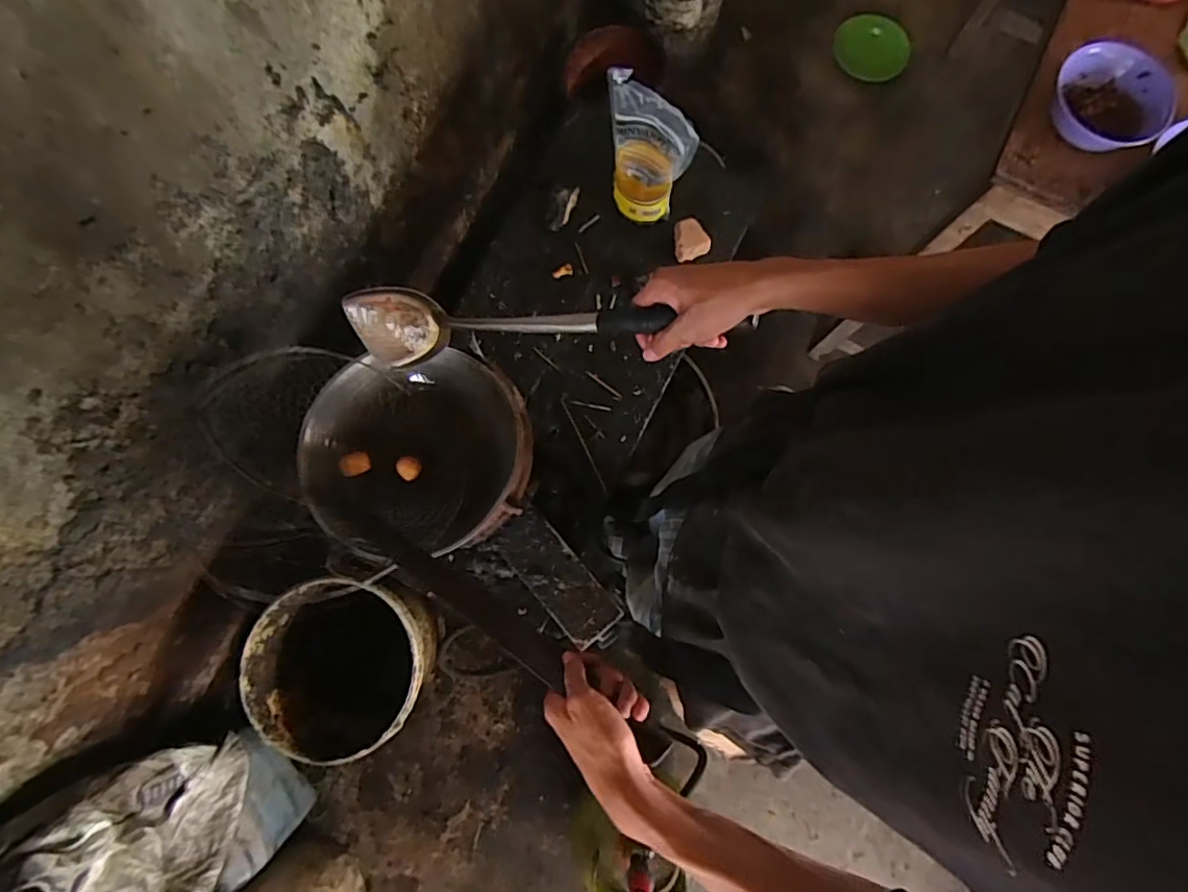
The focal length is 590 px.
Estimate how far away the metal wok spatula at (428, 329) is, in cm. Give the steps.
Edge pixels: (346, 319), (674, 319)
Physical span: about 35.9 cm
Apparent span = 674 - 346 = 328 px
Distance from the camera = focal length * physical span / apparent span = 590 * 35.9 / 328 = 64.6 cm
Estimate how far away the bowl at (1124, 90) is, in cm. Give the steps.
Edge pixels: (1053, 97), (1176, 97)
Physical span: about 16.1 cm
Apparent span = 1176 - 1053 = 123 px
Distance from the camera = focal length * physical span / apparent span = 590 * 16.1 / 123 = 77.2 cm
